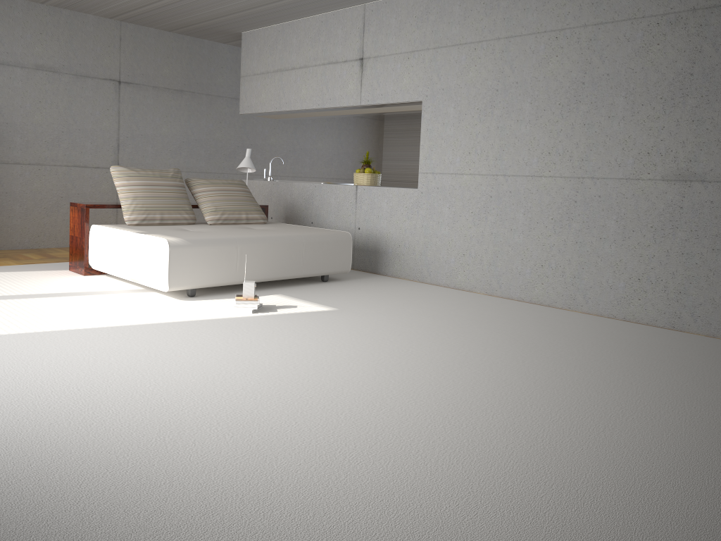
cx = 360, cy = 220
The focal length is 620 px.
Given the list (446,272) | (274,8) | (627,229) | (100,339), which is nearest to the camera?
(100,339)

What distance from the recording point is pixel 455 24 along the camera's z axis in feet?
21.0

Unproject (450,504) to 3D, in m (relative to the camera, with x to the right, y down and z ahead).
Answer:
(0.30, 0.95, 2.09)

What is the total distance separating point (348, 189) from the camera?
7.55 meters

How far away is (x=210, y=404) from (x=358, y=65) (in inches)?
208

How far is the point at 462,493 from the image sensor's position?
7.13 feet

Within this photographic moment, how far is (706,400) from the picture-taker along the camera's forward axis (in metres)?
3.28

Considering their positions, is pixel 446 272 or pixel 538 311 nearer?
pixel 538 311

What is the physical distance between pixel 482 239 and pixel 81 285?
3.83 metres

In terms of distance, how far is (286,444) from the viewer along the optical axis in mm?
2504

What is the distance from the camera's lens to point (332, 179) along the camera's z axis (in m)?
11.8

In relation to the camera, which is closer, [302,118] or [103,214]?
[103,214]

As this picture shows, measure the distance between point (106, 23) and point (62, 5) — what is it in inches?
25.4

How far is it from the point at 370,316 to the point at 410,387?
169 centimetres

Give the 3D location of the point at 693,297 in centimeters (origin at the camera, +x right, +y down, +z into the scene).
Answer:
(260, 60, 485)

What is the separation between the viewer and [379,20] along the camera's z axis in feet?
23.5

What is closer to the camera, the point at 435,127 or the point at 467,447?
the point at 467,447

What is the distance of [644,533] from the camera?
1968 millimetres

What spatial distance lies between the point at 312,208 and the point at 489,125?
9.16ft

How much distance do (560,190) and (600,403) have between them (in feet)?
9.19

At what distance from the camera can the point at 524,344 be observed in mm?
4270

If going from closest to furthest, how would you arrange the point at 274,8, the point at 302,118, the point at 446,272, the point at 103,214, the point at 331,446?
the point at 331,446 < the point at 446,272 < the point at 274,8 < the point at 103,214 < the point at 302,118

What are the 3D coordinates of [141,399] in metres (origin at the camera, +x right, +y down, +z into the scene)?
(-1.03, 0.84, 2.93)
